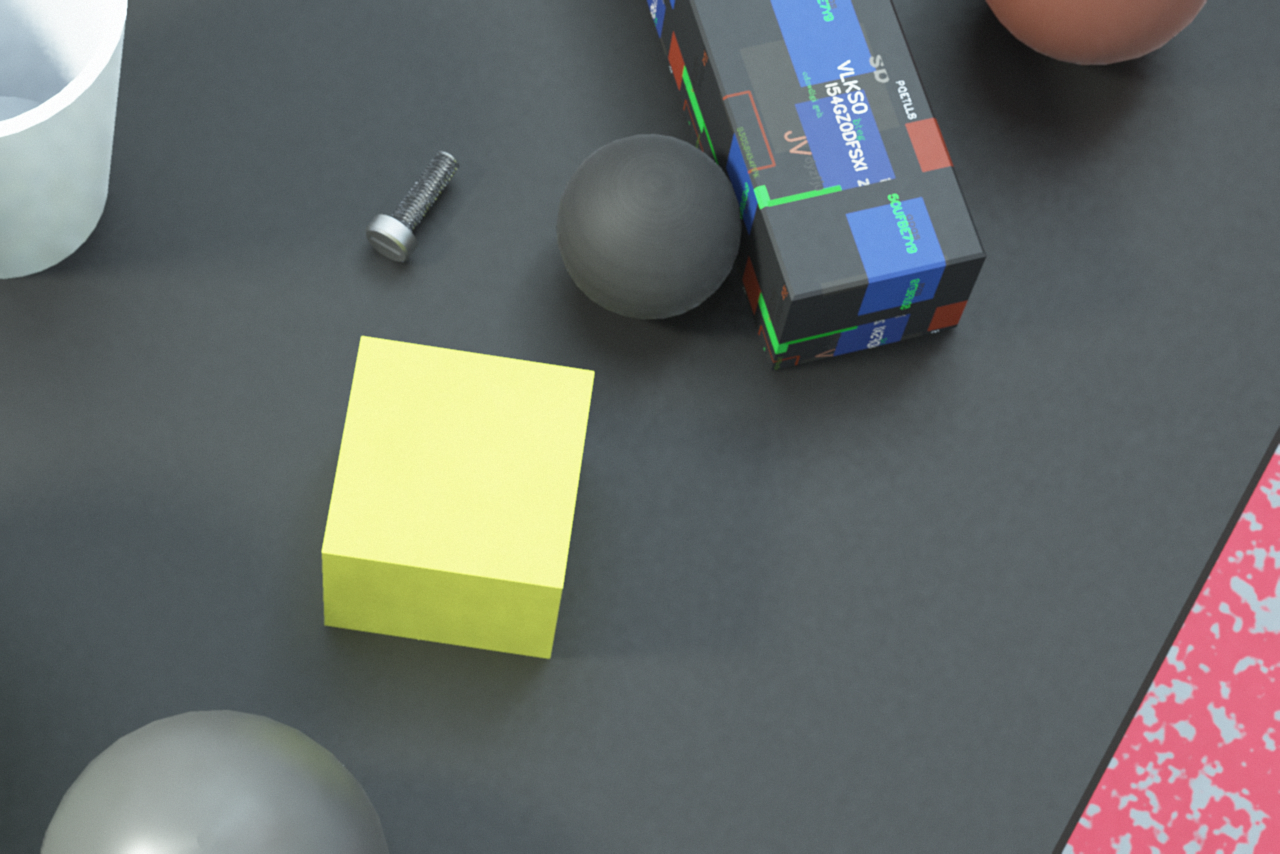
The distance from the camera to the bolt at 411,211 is 65.7cm.
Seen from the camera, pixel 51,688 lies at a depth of 61.6cm.
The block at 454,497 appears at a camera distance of 59.4cm.
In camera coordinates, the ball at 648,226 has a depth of 62.7cm.
